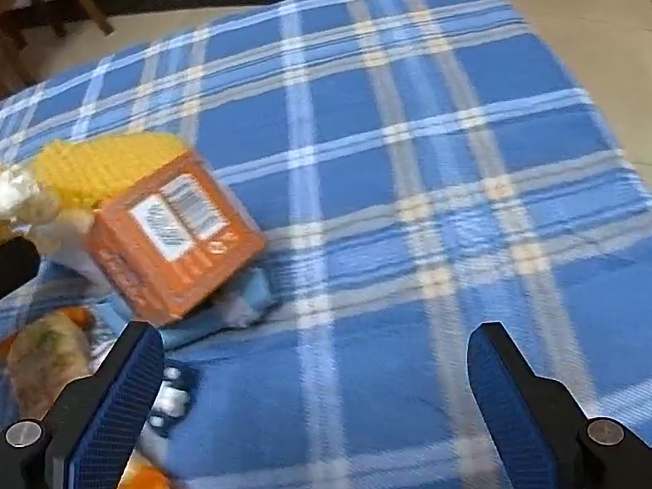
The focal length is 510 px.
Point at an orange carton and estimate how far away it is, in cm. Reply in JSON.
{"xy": [173, 235], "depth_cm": 16.1}
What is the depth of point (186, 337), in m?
0.19
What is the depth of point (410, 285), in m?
0.19
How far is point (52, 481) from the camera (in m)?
0.06
